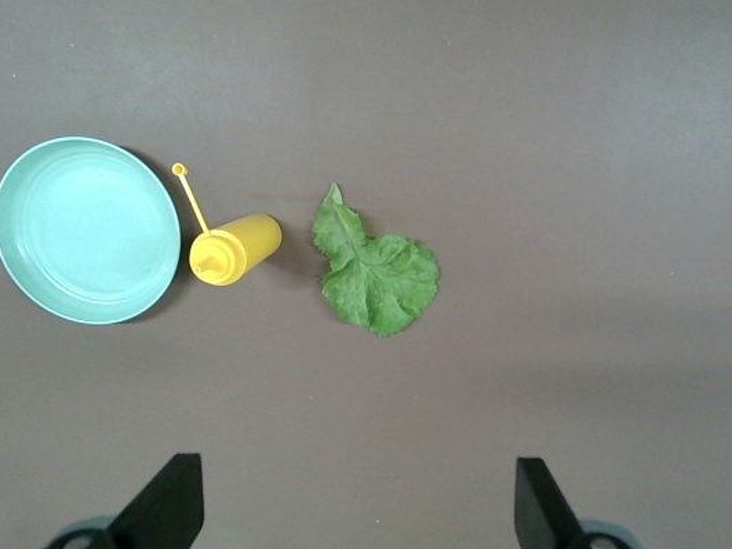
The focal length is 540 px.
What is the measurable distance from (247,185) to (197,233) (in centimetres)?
7.7

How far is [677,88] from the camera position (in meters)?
0.520

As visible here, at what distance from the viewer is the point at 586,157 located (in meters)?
0.541

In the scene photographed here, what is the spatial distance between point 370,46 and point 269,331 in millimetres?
323

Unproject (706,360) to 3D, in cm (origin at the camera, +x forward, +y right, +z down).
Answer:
(57.2, 38.2, 9.7)

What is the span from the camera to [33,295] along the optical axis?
1.957 feet

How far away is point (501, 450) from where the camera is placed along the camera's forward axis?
614 millimetres

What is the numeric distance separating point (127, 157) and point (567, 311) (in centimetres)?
49.2

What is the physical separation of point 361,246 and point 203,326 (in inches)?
8.07

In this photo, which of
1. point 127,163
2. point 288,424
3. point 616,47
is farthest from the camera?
point 288,424

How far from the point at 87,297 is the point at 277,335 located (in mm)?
213

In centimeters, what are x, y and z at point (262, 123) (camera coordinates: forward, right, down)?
(56.2, -10.7, -15.7)

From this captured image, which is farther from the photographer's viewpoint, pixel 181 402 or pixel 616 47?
pixel 181 402

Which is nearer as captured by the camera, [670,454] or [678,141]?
[678,141]

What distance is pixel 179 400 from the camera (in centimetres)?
63.5

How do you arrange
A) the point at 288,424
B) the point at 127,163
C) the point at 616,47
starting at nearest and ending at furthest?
the point at 616,47, the point at 127,163, the point at 288,424

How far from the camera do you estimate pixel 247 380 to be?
623mm

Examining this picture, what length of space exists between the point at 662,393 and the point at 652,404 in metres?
0.017

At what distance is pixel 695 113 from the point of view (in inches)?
20.57

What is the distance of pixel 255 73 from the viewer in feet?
1.813

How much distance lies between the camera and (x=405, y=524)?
2.113 feet

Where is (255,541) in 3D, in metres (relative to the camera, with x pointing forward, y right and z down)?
(0.665, -0.136, 0.330)
